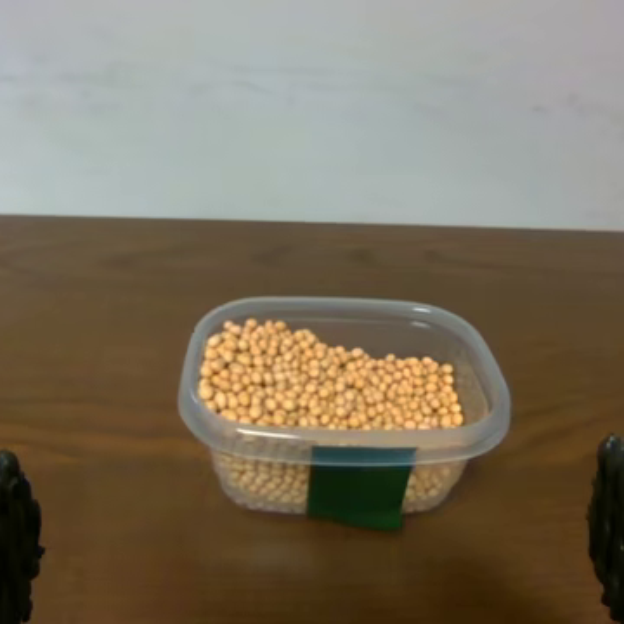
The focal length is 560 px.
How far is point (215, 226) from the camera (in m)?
0.602
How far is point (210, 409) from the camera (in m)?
0.246
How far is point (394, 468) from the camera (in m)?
0.254
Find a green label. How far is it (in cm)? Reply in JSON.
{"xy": [357, 493], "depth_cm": 27.1}
